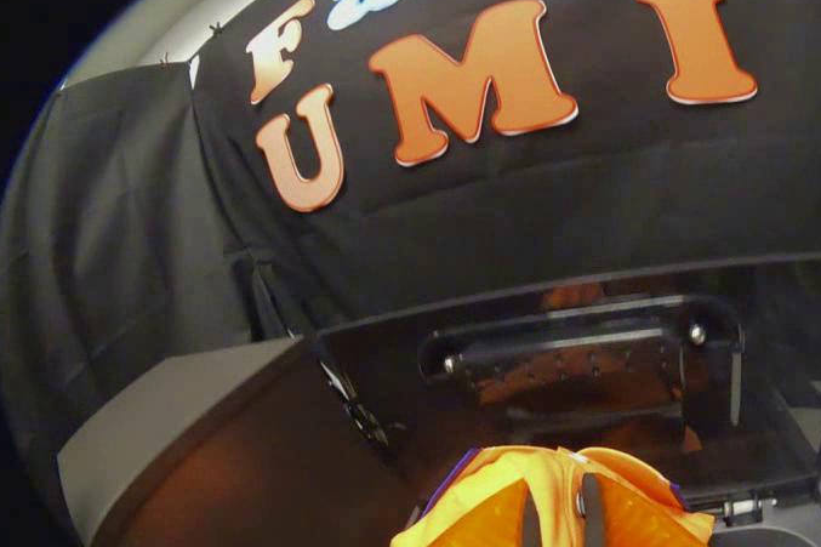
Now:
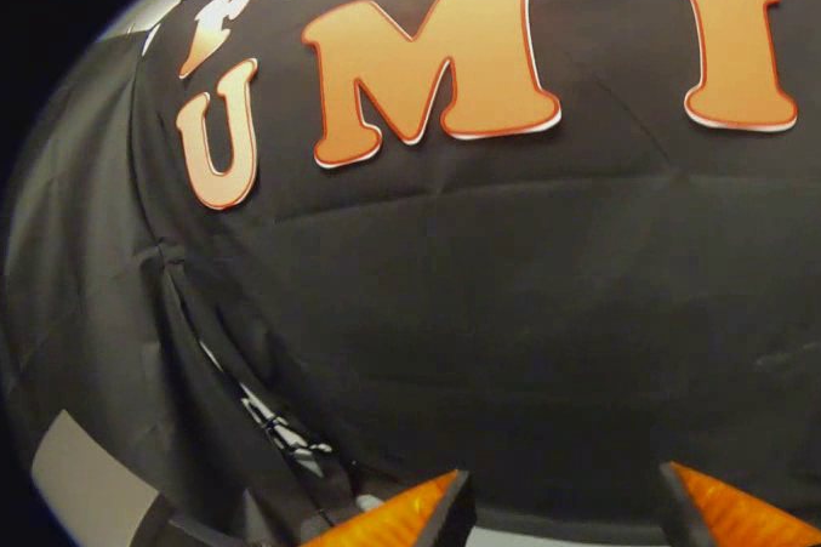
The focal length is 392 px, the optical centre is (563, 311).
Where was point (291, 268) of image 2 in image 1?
[375, 252]
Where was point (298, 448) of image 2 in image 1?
[376, 428]
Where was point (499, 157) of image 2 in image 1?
[537, 145]
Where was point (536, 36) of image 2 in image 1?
[550, 54]
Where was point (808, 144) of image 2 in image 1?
[771, 107]
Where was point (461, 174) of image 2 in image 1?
[510, 160]
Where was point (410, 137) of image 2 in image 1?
[470, 137]
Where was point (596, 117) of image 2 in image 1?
[602, 108]
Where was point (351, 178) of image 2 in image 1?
[425, 172]
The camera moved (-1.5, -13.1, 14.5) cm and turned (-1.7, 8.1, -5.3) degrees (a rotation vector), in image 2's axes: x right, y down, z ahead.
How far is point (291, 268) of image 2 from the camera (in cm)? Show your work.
Match in image 1: (375, 252)
Lens distortion: too large to triangulate
Depth ≈ 59.9 cm
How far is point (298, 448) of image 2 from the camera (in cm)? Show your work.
Match in image 1: (376, 428)
Lens distortion: too large to triangulate
Depth ≈ 88.0 cm
